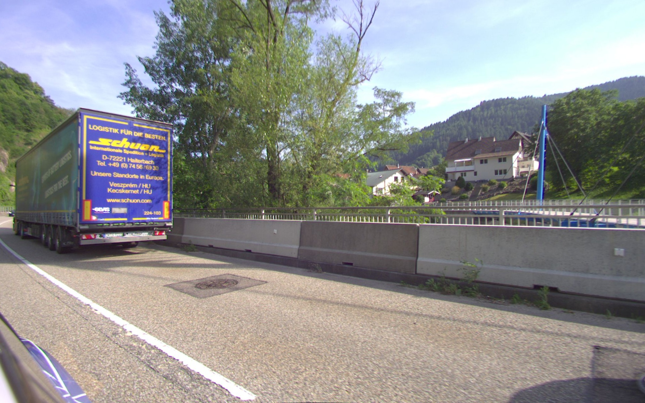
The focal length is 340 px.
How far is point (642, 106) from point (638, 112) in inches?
59.5

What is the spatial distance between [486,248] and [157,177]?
8353mm

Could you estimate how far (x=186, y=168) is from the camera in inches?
398

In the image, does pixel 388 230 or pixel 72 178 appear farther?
pixel 72 178

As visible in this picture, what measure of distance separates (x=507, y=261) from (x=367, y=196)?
4657mm

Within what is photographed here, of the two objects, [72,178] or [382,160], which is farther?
[382,160]

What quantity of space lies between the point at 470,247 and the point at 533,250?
2.91ft

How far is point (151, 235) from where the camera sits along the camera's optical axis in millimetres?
11508

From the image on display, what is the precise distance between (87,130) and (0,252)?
735 cm

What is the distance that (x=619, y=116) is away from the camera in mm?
52118

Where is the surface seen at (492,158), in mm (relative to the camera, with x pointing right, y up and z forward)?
(41766, 9726, 79790)

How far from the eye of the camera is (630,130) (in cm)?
4999

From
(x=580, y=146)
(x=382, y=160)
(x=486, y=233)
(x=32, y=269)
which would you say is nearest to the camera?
(x=486, y=233)

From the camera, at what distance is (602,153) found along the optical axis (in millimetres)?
53598

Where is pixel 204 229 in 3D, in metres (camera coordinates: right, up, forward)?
(-3.75, -0.95, 11.14)

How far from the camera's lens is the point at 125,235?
8.96 m

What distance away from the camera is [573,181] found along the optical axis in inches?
2439

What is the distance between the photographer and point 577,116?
55664 mm

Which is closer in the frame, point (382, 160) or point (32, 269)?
point (32, 269)

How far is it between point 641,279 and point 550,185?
73.1 meters

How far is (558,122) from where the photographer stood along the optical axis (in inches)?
2304

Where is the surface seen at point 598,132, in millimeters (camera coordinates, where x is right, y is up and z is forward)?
(44566, 10405, 53171)

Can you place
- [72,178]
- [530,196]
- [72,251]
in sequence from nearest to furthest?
[72,178] → [72,251] → [530,196]
